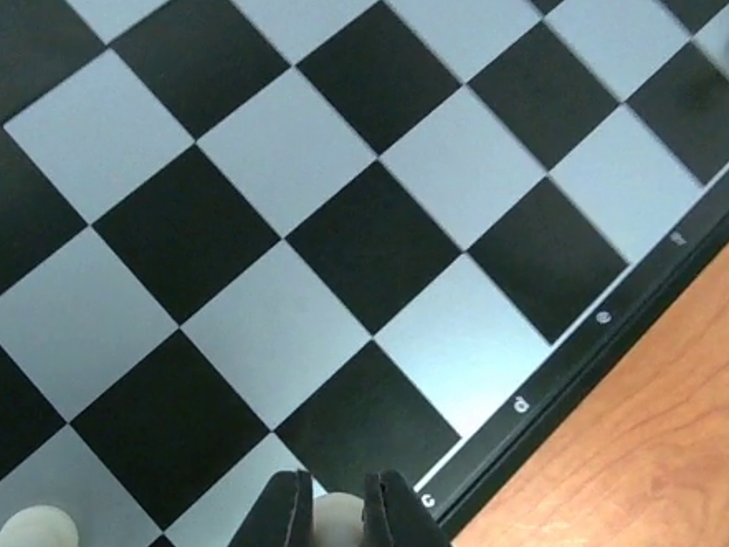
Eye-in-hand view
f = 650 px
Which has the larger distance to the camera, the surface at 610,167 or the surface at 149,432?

The surface at 610,167

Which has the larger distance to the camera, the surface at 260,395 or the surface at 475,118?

The surface at 475,118

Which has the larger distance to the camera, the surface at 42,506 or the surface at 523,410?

The surface at 523,410

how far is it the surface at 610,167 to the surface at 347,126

Roughly 7.0 cm

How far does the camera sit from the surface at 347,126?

Roughly 16.2 cm

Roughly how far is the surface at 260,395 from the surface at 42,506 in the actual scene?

Roughly 5.1 cm

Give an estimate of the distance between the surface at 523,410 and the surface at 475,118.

Roughly 7.4 cm

